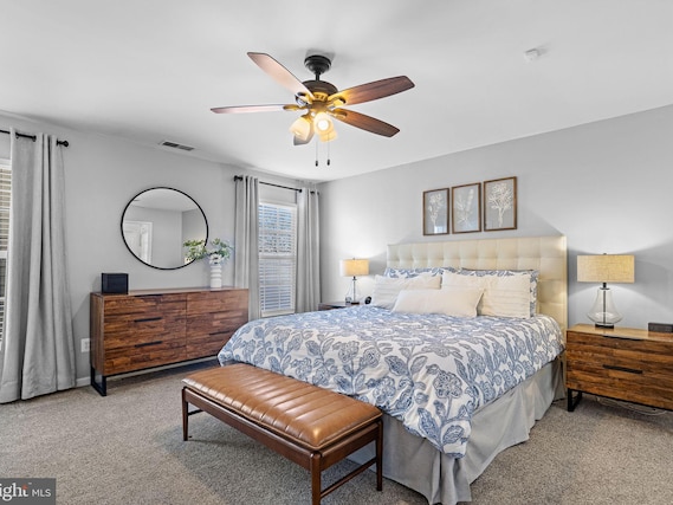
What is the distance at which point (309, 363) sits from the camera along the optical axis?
2526 millimetres

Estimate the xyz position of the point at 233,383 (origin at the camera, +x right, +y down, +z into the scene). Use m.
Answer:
(-0.65, 0.84, 2.44)

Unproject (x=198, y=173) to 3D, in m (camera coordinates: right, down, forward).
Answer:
(-1.71, -0.99, 4.77)

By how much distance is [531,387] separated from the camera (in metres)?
2.75

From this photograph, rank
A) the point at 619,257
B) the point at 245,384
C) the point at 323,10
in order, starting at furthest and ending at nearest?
the point at 619,257 → the point at 245,384 → the point at 323,10

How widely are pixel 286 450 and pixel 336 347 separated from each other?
0.70 meters

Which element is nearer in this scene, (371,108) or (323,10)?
(323,10)

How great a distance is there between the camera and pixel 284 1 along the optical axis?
195cm

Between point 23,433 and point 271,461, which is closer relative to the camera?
point 271,461

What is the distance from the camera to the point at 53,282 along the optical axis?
11.9 ft

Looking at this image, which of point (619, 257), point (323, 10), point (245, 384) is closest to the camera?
point (323, 10)

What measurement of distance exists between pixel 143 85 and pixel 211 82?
1.74ft

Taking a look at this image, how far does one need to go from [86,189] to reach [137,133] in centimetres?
77

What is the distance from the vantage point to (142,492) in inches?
81.1

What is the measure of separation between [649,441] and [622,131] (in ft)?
8.34

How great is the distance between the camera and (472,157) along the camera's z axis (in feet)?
14.0

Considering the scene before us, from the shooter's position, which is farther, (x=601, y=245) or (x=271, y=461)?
(x=601, y=245)

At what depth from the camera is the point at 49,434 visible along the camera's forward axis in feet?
9.11

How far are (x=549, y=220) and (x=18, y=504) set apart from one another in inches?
175

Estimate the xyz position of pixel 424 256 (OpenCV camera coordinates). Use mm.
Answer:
(1073, 43, 4559)

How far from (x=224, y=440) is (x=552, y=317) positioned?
3.06 m

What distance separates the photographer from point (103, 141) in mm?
4031

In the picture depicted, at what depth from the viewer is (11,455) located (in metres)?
2.47
